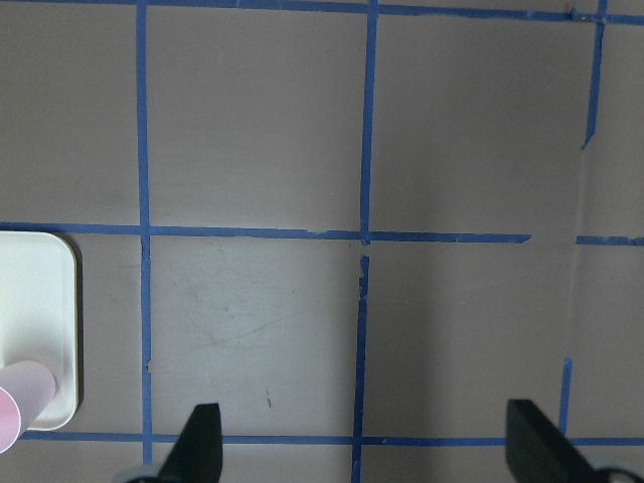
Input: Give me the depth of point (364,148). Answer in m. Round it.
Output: roughly 0.51 m
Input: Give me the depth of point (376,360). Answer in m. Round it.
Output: roughly 0.54 m
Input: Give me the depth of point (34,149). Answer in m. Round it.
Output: roughly 0.50 m
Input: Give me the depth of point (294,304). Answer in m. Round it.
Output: roughly 0.53 m
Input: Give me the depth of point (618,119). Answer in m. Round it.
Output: roughly 0.51 m
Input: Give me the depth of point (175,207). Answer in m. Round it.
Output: roughly 0.51 m
